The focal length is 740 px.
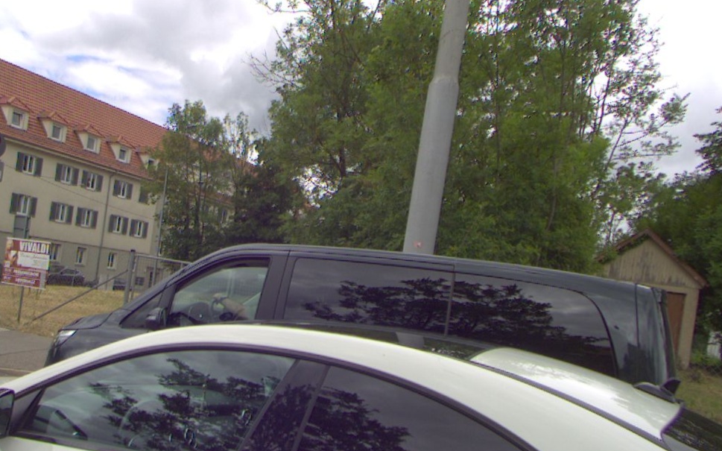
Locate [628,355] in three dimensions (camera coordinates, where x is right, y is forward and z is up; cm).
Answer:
(140, 418, -68)

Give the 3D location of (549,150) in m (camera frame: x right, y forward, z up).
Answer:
(2.87, 12.27, 1.09)

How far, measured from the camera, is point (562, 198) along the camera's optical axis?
518 inches

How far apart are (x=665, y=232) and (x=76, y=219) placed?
43.7m

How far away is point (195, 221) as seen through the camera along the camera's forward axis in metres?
44.3

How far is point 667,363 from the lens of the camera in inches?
168

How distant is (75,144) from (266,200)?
1965 cm

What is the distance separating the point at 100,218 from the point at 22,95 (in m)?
10.9

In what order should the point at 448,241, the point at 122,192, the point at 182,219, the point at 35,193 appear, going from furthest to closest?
1. the point at 122,192
2. the point at 35,193
3. the point at 182,219
4. the point at 448,241

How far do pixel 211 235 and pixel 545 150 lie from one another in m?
34.9

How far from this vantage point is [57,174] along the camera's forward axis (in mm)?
52579

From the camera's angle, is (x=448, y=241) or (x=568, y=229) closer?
(x=448, y=241)

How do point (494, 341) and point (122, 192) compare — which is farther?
point (122, 192)

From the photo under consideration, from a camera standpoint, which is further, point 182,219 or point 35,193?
point 35,193

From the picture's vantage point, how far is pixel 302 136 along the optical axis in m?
26.9

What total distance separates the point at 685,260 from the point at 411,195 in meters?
14.0

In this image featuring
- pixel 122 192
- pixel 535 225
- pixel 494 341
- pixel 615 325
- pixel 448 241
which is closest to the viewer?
pixel 494 341

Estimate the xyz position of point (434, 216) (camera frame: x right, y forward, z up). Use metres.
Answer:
(0.90, 9.80, 0.10)

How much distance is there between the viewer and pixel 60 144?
53.3m

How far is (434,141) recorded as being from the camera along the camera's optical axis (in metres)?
9.88

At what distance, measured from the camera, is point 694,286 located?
22.9 meters

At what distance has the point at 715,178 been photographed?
24.8m

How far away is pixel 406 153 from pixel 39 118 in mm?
48649
